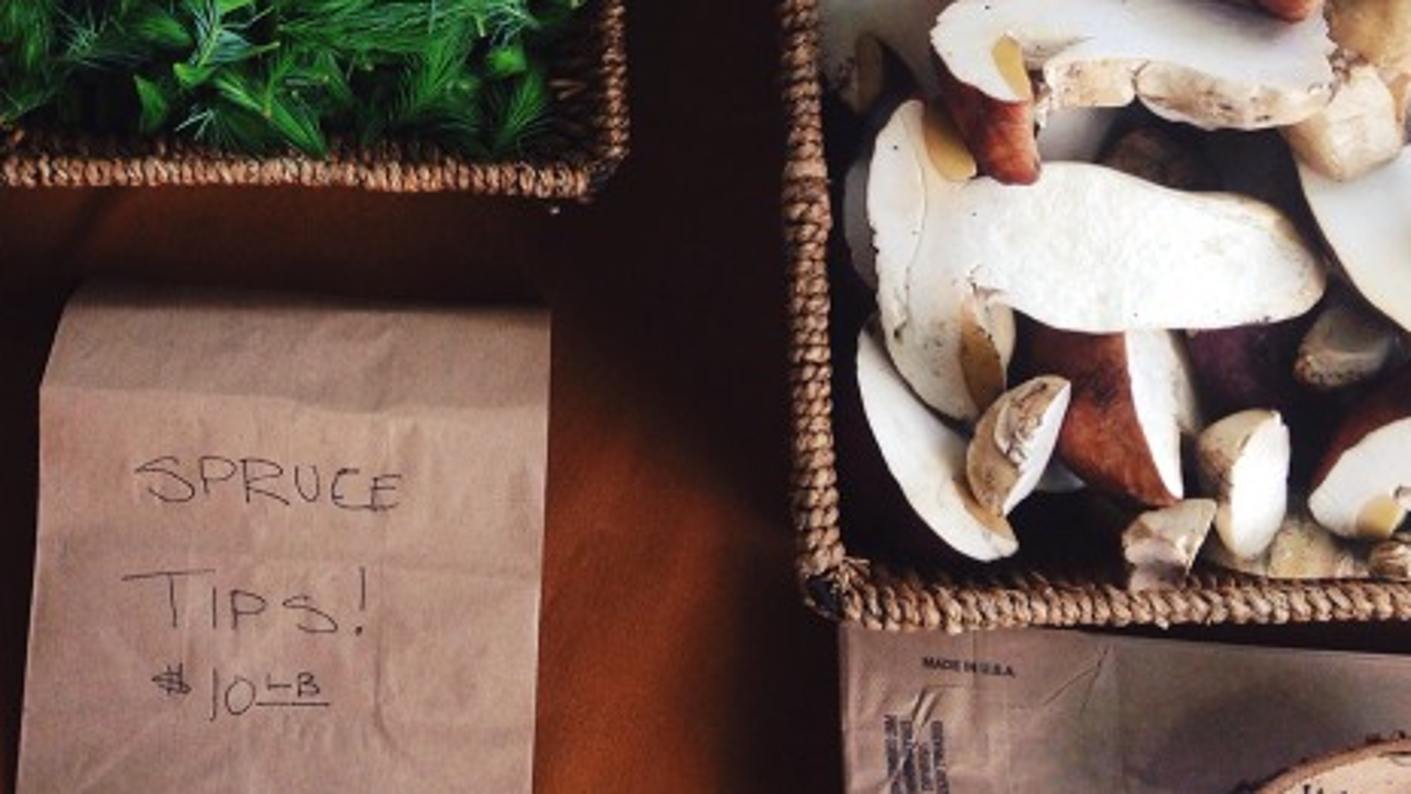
estimated depth of the sliced porcini mushroom near (1056, 260) - 60.7 cm
estimated depth of the handwritten sign near (287, 594) - 67.8 cm
breadth of the sliced porcini mushroom near (1056, 260) - 6.9 cm
3D distance between the handwritten sign near (287, 594) and the sliced porcini mushroom near (1056, 260) - 23.9 cm
est. length of the sliced porcini mushroom near (1056, 260) - 11.4 cm
